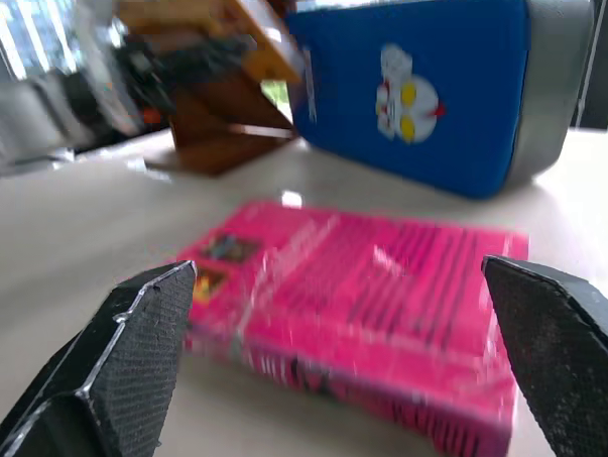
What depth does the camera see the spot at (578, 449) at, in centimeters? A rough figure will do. 7 centimeters
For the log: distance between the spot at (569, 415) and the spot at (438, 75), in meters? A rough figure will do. 0.30 meters
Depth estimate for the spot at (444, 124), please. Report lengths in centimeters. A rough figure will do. 33 centimeters
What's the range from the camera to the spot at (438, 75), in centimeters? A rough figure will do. 32 centimeters
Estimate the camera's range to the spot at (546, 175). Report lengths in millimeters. 339 millimeters
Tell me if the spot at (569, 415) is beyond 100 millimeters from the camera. no
